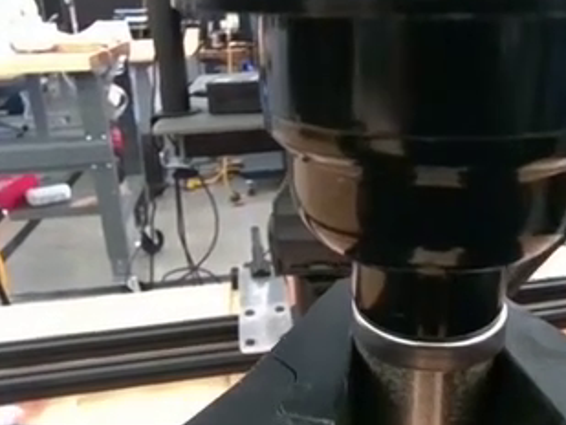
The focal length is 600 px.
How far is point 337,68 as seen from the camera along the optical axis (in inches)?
2.44

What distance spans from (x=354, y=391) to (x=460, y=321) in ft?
0.053

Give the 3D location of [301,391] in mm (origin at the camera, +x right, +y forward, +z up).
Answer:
(2, 65, -19)

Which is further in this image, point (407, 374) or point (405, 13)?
point (407, 374)

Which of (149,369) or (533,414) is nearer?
(533,414)

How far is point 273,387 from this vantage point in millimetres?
66

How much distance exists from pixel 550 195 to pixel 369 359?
3.1cm

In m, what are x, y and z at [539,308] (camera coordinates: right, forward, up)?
(0.220, 0.485, -0.083)

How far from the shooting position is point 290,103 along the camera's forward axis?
0.067 m

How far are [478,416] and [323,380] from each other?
2.5 centimetres

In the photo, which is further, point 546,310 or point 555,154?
point 546,310

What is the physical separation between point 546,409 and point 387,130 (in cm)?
3.4

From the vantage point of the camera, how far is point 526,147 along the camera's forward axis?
0.059 meters

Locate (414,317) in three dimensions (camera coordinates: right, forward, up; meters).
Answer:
(0.017, 0.073, -0.013)

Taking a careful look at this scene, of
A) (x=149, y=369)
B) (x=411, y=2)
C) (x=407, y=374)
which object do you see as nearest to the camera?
(x=411, y=2)

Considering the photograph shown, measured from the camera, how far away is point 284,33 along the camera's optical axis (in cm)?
6.5

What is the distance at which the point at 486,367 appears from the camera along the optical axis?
0.247 ft

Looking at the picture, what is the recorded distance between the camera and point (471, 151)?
59 millimetres

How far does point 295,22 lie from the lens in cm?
6.3

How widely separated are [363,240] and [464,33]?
2.7 cm

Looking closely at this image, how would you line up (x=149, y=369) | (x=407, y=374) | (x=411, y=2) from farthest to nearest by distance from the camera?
(x=149, y=369) → (x=407, y=374) → (x=411, y=2)

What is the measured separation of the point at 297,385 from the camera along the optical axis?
66 mm

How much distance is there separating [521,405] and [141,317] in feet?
1.559
